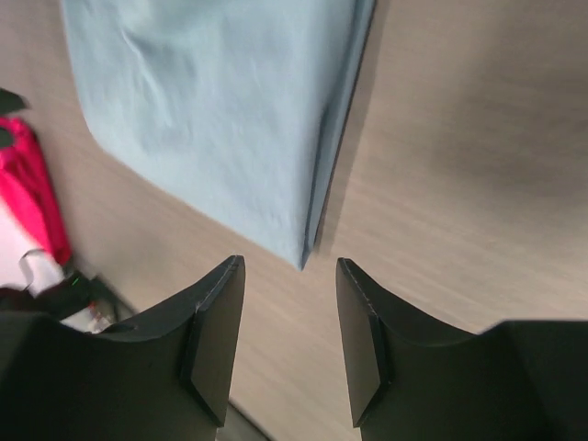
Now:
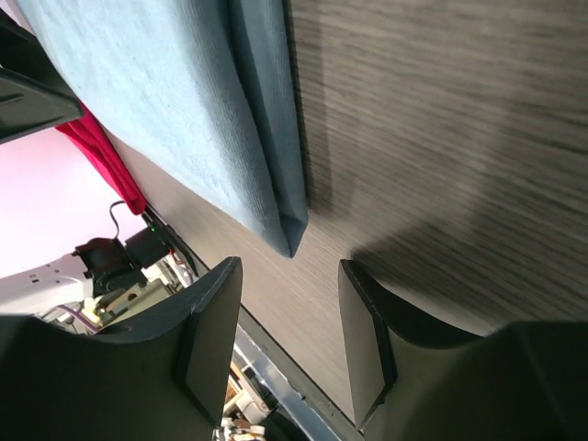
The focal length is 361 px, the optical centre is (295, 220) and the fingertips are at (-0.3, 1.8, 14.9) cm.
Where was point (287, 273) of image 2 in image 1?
[268, 296]
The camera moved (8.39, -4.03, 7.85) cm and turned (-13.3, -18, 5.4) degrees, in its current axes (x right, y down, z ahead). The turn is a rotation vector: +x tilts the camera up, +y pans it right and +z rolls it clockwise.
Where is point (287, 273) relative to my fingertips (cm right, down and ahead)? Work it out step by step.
In image 1: (268, 296)
Lens distortion: small
With the camera's turn undone = (268, 296) rotated by (13.3, 18, -5.4) degrees = (386, 208)
Shift in x = 386 - 287 = 99 px
Pixels from centre = 386 - 295 = 91 px
Depth = (focal length · move right - pixels from centre · move ahead) / shift = (361 · 8.39 - 91 · 7.85) / 99 = (3028.79 - 714.35) / 99 = 2314.44 / 99 = 23.4 cm
Right of the camera = (x - centre x) · depth / focal length = (287 - 295) · 23.4 / 361 = -0.5 cm
Down from the camera = (y - centre y) · depth / focal length = (273 - 220) · 23.4 / 361 = 3.4 cm
Offset = (right, down, depth) - fingertips = (-0.5, 3.4, 23.4) - (-0.3, 1.8, 14.9) = (-0.2, 1.6, 8.5) cm
Between the fingers? no
